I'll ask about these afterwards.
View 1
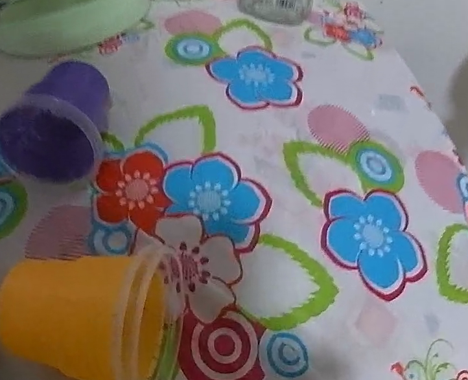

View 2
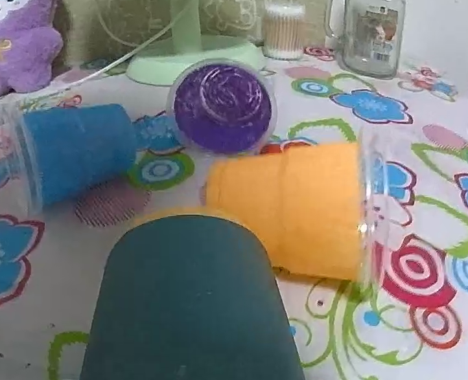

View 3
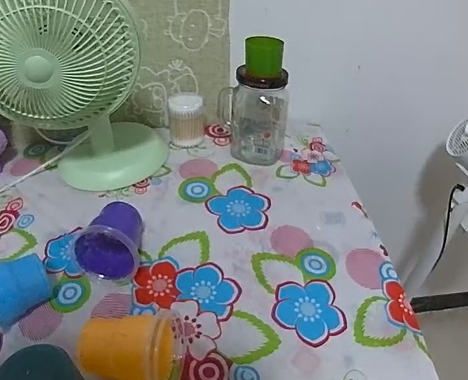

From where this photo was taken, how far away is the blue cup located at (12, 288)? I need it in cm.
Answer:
roughly 35.3cm
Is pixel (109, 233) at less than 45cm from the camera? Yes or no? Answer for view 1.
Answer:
yes
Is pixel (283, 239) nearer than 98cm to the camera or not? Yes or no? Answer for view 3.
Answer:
yes
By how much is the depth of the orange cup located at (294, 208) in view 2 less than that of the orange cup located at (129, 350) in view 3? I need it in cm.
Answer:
12.6cm
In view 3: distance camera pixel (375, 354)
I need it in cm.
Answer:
roughly 36.8cm
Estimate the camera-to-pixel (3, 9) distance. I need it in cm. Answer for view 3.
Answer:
roughly 35.2cm
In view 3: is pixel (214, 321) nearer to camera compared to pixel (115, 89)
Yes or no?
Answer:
yes
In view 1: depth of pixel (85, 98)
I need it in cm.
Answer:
roughly 24.5cm
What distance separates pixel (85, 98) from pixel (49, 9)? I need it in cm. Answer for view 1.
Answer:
roughly 21.3cm
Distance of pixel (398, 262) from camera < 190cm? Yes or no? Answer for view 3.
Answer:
yes
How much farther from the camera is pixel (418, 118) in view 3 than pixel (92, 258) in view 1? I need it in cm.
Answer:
59.3cm
